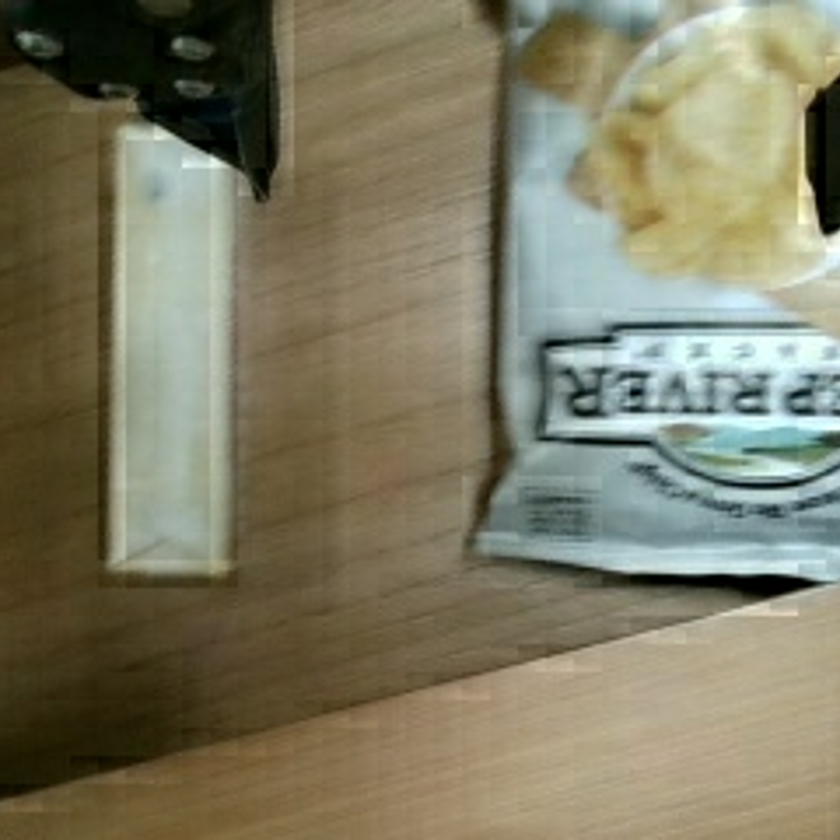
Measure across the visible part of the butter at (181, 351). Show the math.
Actual size ≈ 3.2 cm
Endpoints: (111, 350), (233, 353)
Apparent size = √((233 − 111)² + (353 − 350)²) = 122 px
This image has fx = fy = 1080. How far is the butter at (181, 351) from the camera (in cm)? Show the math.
Depth = focal length × actual size ÷ apparent size = 1080 × 3.2 ÷ 122 = 28.3 cm
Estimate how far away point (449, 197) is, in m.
0.31
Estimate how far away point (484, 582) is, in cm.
29.8
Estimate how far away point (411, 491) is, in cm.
30.2
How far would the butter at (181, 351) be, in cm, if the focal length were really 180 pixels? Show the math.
Depth = focal length × actual size ÷ apparent size = 180 × 3.2 ÷ 122 = 4.7 cm
